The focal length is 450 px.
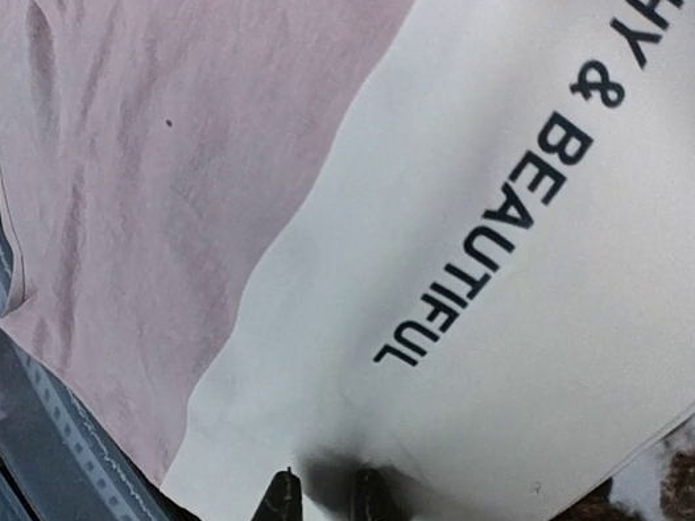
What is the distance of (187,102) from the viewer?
9.3cm

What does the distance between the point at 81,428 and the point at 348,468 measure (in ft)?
0.493

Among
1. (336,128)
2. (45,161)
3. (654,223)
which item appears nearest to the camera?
(654,223)

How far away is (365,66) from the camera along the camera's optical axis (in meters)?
0.072

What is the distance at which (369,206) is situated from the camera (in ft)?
0.255

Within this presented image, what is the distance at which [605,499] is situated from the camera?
6.4 centimetres

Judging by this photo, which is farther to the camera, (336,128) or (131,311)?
(131,311)

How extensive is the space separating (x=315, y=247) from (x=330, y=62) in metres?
0.034

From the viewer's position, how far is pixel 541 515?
0.235ft

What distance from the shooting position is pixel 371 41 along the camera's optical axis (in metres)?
0.070

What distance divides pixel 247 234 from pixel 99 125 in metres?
0.062

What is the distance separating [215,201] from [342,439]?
0.059 m

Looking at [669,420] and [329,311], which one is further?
[329,311]

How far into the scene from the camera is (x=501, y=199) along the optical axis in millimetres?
65

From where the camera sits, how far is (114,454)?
0.526 feet

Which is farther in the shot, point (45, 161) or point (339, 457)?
point (45, 161)

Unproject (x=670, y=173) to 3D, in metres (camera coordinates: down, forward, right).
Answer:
(-0.012, 0.050, 0.044)

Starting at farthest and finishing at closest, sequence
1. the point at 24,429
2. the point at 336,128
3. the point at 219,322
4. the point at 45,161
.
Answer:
the point at 24,429 > the point at 45,161 > the point at 219,322 > the point at 336,128

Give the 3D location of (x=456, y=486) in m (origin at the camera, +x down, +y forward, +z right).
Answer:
(0.045, 0.081, 0.022)

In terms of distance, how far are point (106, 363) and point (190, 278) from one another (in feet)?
0.189

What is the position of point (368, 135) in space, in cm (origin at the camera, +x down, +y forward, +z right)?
(-2.1, 7.5, 0.4)

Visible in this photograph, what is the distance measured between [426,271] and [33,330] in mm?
167

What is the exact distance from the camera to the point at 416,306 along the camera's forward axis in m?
0.077
